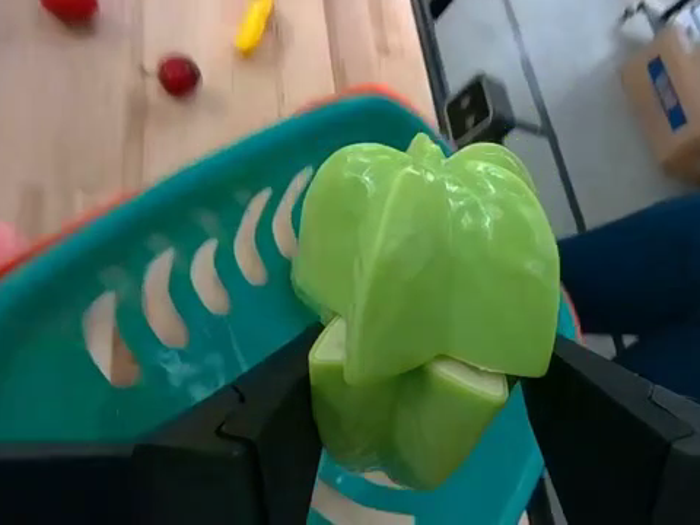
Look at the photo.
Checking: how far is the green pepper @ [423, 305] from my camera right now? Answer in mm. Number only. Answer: 77
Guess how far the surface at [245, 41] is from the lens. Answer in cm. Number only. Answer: 31.2
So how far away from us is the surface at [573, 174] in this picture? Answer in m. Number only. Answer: 2.133
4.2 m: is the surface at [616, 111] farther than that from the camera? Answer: No.
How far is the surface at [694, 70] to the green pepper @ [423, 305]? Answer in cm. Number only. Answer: 331.3
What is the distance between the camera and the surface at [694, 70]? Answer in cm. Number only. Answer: 251.7
